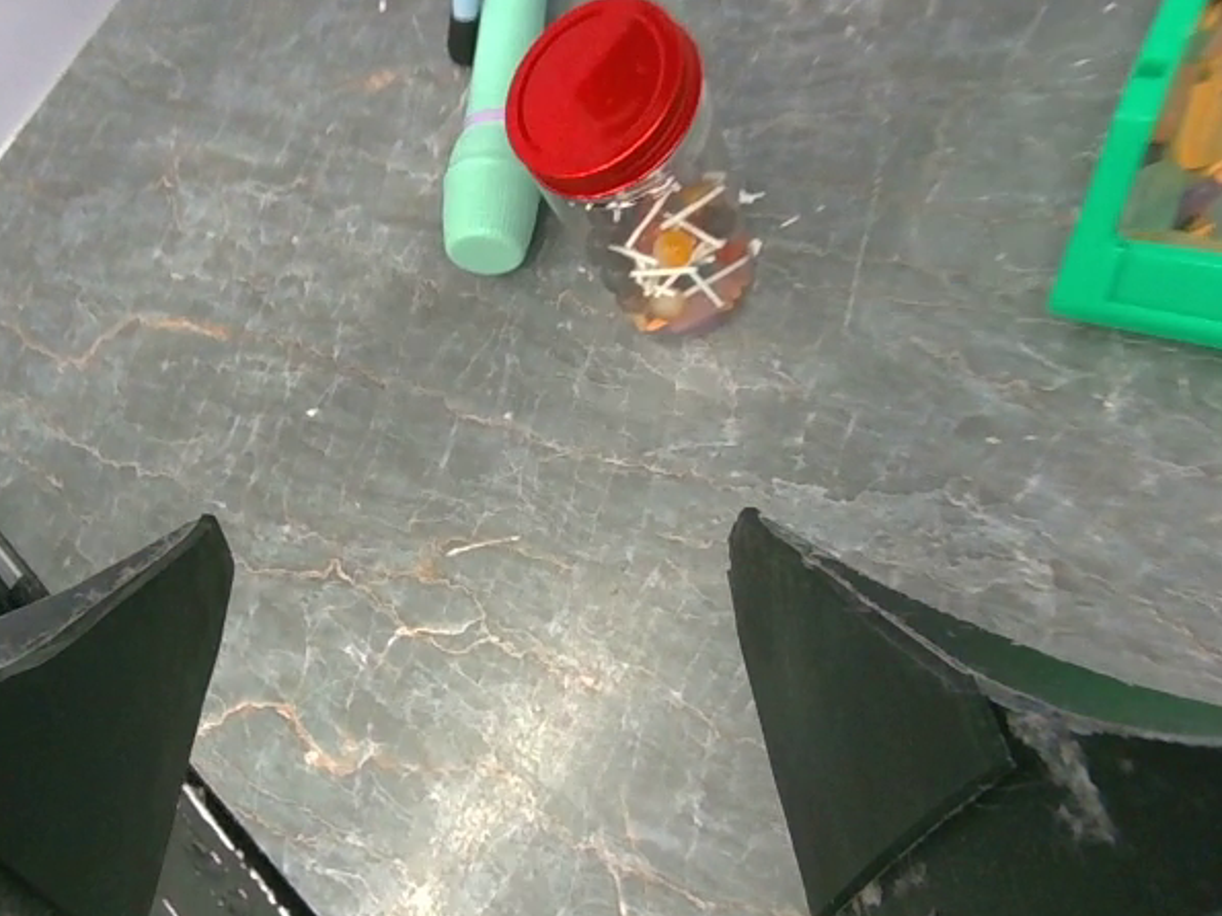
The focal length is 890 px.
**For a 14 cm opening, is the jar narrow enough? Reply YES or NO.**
YES.

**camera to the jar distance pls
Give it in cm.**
27.2 cm.

